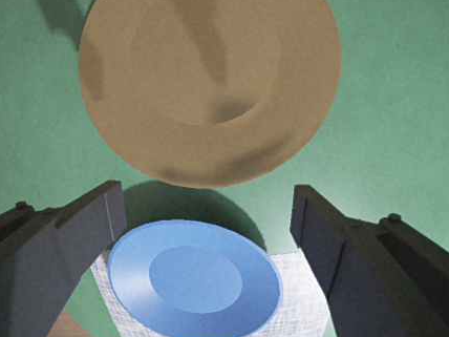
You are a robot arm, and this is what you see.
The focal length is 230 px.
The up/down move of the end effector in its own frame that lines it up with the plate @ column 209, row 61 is 7.8cm up.
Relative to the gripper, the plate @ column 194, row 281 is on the left.
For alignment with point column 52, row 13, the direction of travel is left.
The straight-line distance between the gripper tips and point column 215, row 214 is 8.1cm.
